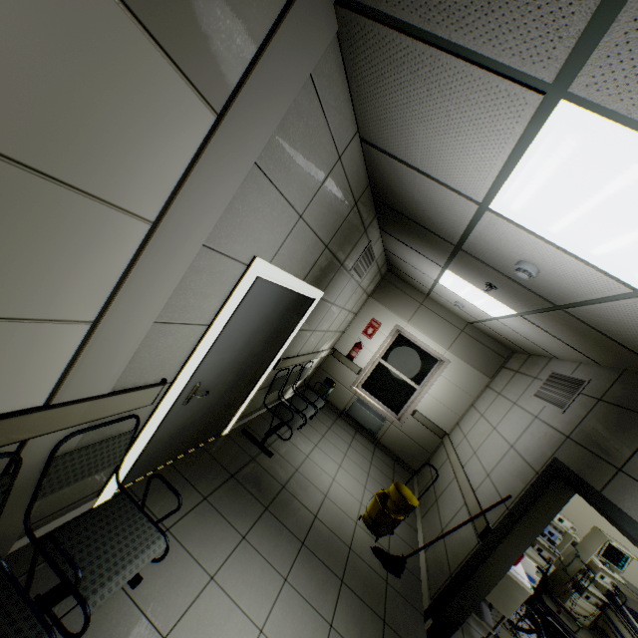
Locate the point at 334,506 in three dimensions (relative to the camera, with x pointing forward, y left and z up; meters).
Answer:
(4.13, -0.20, -2.43)

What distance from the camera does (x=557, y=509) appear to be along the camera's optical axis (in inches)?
119

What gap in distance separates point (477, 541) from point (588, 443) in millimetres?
1578

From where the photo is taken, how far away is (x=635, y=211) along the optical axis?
133cm

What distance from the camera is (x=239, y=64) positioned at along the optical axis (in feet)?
3.94

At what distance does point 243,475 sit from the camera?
3615 mm

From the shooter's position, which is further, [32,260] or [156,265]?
[156,265]

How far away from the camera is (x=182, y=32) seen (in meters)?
0.98

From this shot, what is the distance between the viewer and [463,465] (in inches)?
198

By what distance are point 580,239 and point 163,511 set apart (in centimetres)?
350

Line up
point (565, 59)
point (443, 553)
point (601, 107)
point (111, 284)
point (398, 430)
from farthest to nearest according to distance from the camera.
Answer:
point (398, 430)
point (443, 553)
point (111, 284)
point (601, 107)
point (565, 59)

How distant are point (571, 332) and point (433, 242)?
161 centimetres

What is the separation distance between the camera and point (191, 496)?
9.63ft

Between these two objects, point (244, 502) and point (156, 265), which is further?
point (244, 502)

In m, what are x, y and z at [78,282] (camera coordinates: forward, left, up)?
(1.20, 0.91, 0.14)

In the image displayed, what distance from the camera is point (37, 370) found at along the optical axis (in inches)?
50.6

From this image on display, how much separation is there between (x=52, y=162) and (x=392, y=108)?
1.58 m

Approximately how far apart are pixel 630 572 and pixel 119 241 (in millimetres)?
9260

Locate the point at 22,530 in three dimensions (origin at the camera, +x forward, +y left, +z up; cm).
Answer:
(179, 166, -119)

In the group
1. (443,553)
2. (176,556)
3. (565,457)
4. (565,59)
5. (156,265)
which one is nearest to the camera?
(565,59)

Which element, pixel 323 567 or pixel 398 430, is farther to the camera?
pixel 398 430

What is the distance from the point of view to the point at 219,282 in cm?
197

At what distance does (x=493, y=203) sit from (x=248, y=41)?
157 cm
